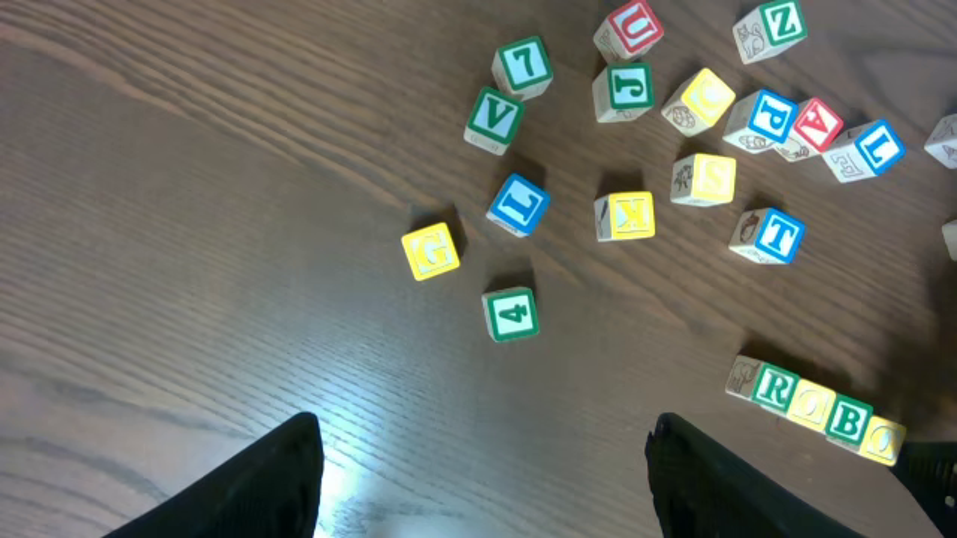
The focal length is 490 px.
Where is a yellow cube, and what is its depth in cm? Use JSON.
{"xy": [429, 253], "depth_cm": 30.9}
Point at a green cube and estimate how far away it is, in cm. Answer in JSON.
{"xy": [510, 313], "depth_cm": 31.4}
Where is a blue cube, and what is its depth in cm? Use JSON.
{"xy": [516, 211], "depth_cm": 31.4}
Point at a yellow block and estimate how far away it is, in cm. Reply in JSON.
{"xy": [812, 404], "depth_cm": 33.6}
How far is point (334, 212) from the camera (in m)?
0.332
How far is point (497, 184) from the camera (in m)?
0.343
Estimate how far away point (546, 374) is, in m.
0.348
